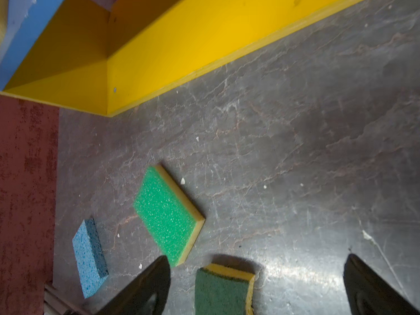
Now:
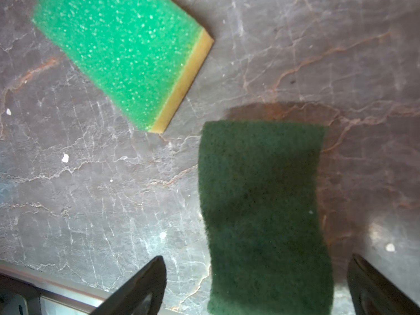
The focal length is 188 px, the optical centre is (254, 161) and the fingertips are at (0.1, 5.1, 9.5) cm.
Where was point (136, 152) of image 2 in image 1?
[172, 270]
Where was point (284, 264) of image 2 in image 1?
out of view
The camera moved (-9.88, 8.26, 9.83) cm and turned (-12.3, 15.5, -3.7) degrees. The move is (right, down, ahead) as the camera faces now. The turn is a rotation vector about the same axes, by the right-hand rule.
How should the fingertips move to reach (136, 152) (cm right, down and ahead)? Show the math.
Same point in image 1: (172, 270)
Lens distortion: small, but non-square pixels can throw off triangulation
Depth by eye ≈ 14.4 cm
Right of the camera = (x − centre x) × depth / focal length = (136 − 254) × 14.4 / 188 = -9.0 cm
Down from the camera = (y − centre y) × depth / focal length = (152 − 161) × 14.4 / 188 = -0.7 cm
From the fingertips = (right, down, depth) − fingertips = (-9.0, -0.7, 14.4) − (0.1, 5.1, 9.5) = (-9.1, -5.8, 4.9) cm
Would closing now pinch that exact spot? no
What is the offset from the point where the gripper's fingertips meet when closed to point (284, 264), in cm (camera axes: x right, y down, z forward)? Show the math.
Same point in image 1: out of view, so can't triangulate
Depth by eye ≈ 9.9 cm
Right of the camera ≈ 1.6 cm
Down from the camera ≈ 5.1 cm
From the fingertips = (right, down, depth) − fingertips = (1.6, 5.1, 9.9) − (0.1, 5.1, 9.5) = (1.5, 0.0, 0.4) cm
Would closing now pinch that exact spot? yes
